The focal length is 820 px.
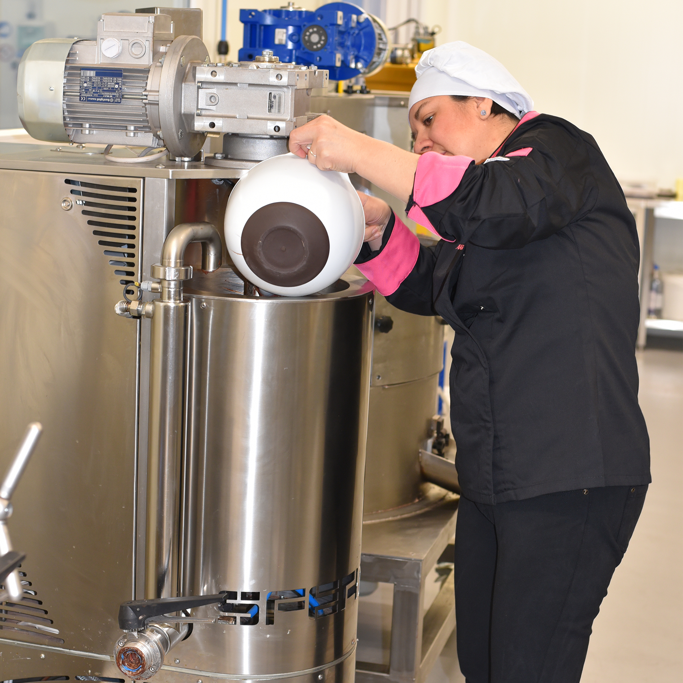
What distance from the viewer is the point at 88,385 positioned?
113 centimetres

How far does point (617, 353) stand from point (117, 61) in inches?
31.3

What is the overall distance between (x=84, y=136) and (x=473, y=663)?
1026 mm

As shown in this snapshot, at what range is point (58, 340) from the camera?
1.13 metres

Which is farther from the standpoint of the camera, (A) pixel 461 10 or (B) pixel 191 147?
(A) pixel 461 10

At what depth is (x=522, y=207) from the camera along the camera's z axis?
99 cm

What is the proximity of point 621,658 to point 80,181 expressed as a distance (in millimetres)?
1716

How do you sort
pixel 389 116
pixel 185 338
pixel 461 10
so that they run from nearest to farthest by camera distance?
pixel 185 338 → pixel 389 116 → pixel 461 10

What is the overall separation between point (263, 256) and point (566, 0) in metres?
5.36

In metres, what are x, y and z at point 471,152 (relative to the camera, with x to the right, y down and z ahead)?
(0.19, -0.28, 1.23)

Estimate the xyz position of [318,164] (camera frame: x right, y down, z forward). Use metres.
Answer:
(-0.03, -0.22, 1.04)

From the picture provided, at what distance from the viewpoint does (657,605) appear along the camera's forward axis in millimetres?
2279

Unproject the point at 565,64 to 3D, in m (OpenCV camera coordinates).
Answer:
(1.56, -1.92, 5.72)

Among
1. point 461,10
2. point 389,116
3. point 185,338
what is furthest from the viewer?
point 461,10

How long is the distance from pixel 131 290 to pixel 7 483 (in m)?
0.43

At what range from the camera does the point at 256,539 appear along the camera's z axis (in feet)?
3.62

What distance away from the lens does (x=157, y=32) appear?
1121 mm

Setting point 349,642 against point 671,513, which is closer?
point 349,642

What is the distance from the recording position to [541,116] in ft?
3.81

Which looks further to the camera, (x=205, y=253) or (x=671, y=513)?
(x=671, y=513)

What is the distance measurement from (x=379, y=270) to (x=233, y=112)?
365mm

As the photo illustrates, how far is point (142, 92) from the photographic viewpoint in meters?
1.10

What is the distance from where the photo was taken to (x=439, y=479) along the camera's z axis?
2.02 m
